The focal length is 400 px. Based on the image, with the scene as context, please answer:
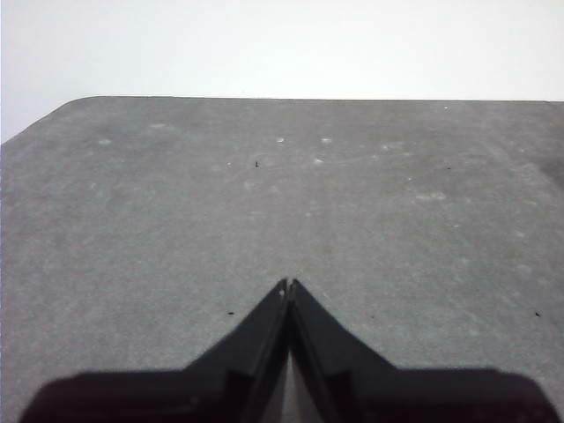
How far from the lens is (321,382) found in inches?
2.96

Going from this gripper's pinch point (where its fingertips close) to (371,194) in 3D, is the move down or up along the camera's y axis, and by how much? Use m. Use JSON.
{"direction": "up", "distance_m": 0.046}

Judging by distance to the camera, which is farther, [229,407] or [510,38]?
[510,38]

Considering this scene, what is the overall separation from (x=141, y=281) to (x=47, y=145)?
0.33 metres

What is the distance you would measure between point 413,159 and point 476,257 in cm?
20.1

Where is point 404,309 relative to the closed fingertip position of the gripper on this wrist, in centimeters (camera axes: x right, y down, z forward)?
(8.2, 4.3, 15.4)

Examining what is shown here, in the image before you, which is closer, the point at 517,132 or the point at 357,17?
the point at 517,132

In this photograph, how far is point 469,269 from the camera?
32.6 cm

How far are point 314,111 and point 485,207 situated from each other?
13.48 inches

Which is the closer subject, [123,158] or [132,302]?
[132,302]

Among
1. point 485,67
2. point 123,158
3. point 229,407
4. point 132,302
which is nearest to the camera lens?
point 229,407

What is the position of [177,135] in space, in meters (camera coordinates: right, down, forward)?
(-0.157, -0.109, 0.567)

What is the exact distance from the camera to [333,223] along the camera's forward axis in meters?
0.38

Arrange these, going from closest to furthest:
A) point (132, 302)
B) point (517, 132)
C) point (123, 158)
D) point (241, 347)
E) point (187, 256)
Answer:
point (241, 347) < point (132, 302) < point (187, 256) < point (123, 158) < point (517, 132)

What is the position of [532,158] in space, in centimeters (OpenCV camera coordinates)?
(31.4, -7.0, 51.8)

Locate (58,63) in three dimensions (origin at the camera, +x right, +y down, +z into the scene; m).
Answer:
(-0.397, -0.256, 0.694)

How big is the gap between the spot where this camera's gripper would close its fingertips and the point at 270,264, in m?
0.20

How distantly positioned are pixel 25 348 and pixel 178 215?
17.0cm

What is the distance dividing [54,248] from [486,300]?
34.9 cm

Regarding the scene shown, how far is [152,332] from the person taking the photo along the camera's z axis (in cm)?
26.5

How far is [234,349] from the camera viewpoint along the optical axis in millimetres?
86

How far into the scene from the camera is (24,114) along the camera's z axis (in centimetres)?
73.5

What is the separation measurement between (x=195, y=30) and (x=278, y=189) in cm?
39.2

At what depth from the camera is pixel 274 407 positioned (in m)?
0.10

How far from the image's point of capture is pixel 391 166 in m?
0.49

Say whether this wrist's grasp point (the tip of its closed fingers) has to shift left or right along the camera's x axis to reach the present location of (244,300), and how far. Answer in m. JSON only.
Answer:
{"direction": "left", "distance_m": 0.032}

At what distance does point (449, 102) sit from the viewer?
71.4cm
